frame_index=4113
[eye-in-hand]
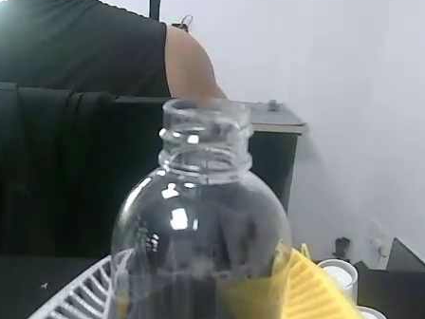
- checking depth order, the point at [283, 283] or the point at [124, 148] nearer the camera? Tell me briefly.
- It's the point at [283, 283].
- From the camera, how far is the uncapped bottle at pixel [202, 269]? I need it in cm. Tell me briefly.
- Roughly 9.1 centimeters.
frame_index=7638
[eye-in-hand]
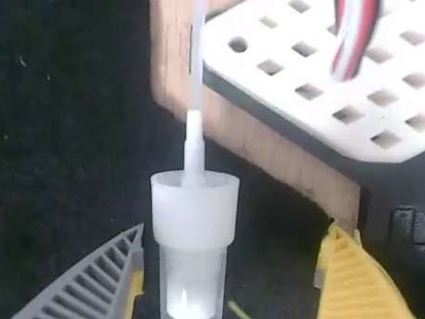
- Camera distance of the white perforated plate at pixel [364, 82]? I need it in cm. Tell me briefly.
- 11.2 centimeters, roughly.
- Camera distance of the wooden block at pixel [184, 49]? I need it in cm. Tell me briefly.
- The wooden block at pixel [184, 49] sits about 12.9 centimeters away.
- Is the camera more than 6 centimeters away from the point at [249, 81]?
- Yes.
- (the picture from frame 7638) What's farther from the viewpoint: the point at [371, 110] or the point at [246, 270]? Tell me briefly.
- The more distant is the point at [246, 270].
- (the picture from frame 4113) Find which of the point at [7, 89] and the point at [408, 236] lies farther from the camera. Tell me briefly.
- The point at [408, 236] is further away.
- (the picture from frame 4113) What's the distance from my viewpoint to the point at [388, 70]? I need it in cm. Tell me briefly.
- Approximately 164.3 centimeters.
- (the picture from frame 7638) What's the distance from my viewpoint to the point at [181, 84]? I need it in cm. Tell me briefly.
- About 13.0 centimeters from the camera.
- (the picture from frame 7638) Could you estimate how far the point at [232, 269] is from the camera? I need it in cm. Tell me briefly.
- Its depth is about 13.5 centimeters.
